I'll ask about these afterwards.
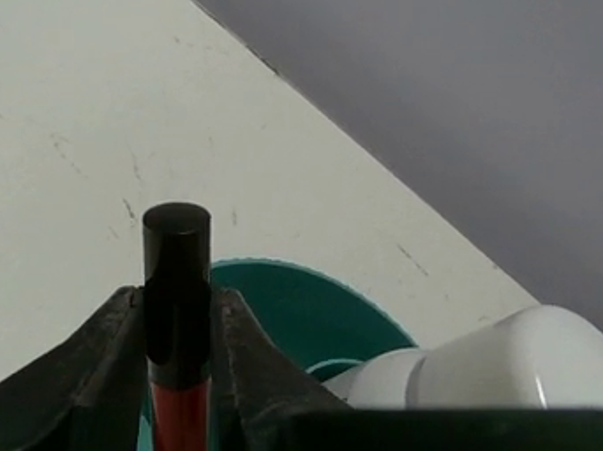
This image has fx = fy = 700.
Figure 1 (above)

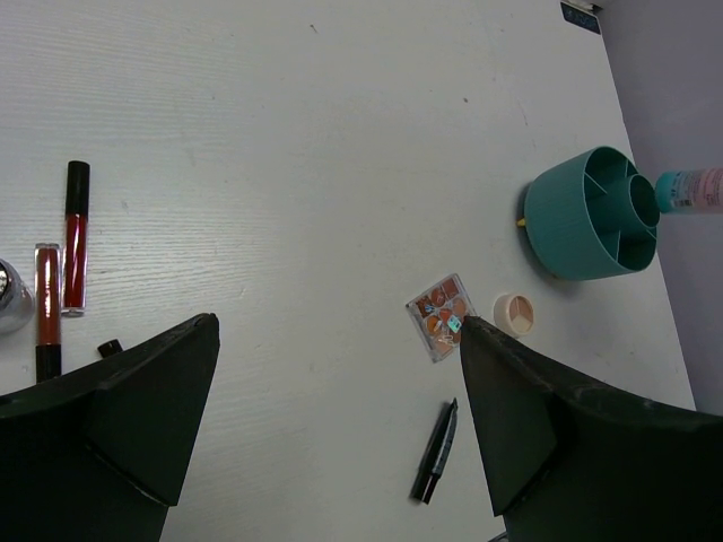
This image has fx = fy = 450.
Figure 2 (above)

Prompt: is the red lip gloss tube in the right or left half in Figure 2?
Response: left

